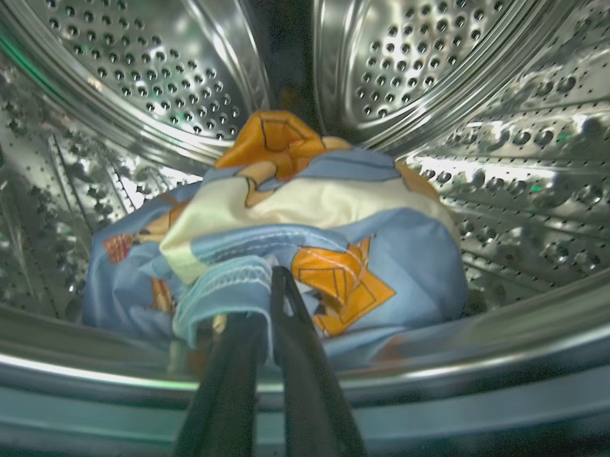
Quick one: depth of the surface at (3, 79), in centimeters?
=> Depth: 24.6 centimeters.
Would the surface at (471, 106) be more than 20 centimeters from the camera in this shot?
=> Yes.
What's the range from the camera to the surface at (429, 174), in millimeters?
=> It's roughly 323 millimeters from the lens.
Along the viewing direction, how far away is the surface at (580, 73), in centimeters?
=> The camera is 24.0 centimeters from the surface at (580, 73).
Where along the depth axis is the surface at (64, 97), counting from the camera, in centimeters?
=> About 30.2 centimeters.
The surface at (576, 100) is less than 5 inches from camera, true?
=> No.
